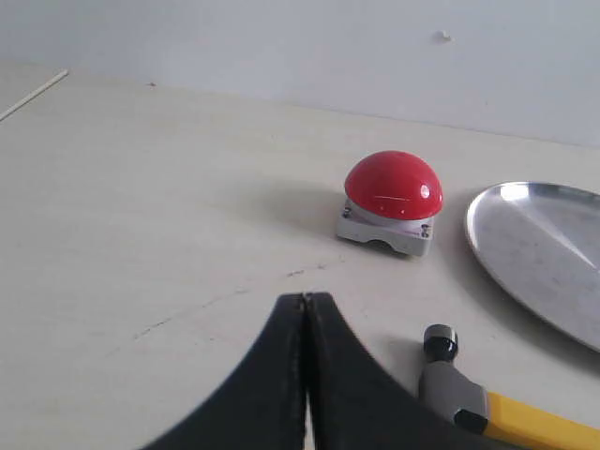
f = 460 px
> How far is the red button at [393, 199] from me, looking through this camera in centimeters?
40.7
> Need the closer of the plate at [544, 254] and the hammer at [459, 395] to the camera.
hammer
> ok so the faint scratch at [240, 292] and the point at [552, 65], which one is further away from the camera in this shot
point at [552, 65]
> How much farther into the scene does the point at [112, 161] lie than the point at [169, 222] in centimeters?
7.4
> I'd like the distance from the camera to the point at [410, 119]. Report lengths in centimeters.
68.7
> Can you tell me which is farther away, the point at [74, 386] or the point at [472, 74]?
point at [472, 74]
